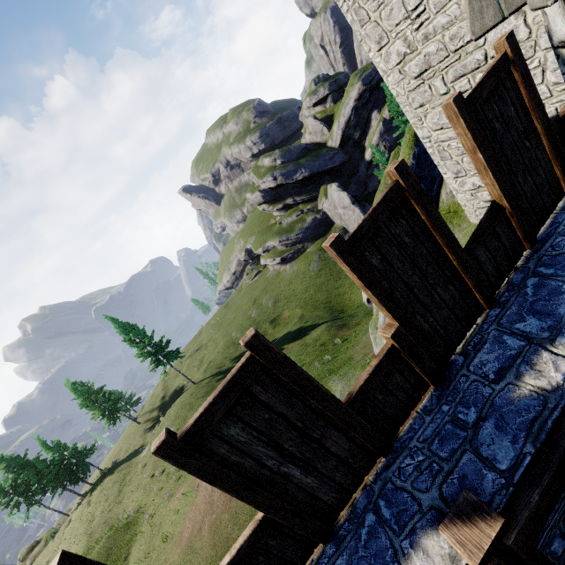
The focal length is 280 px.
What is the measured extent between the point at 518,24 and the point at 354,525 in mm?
7368

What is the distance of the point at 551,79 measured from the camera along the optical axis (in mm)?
4750

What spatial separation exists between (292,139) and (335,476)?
77.4 m

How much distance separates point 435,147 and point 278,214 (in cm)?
4765

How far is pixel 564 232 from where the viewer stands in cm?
324

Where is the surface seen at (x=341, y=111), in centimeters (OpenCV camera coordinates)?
(873, -2540, 4200)

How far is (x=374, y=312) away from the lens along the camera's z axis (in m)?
12.9

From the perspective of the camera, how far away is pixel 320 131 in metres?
47.4

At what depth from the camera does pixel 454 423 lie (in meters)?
2.72

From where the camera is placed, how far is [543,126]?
3.19 meters

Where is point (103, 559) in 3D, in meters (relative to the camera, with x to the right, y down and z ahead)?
(-14.71, 22.78, 23.25)

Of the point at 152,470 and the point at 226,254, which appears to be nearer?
the point at 152,470

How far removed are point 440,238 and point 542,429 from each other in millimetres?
1782

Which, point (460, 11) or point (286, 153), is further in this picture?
point (286, 153)

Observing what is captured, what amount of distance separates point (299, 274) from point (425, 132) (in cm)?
3860

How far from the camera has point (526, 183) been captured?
3281mm

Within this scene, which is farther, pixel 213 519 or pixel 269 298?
pixel 269 298

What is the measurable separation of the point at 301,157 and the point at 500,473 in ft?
164

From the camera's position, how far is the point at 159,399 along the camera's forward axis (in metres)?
51.2

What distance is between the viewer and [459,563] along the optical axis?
6.81 ft

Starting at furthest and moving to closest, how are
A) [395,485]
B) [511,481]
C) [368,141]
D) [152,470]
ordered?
[368,141] > [152,470] > [395,485] > [511,481]

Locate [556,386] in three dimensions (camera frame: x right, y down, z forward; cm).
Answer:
(230, 87, 237)

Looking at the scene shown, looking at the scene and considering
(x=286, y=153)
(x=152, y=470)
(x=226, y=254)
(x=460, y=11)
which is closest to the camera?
(x=460, y=11)
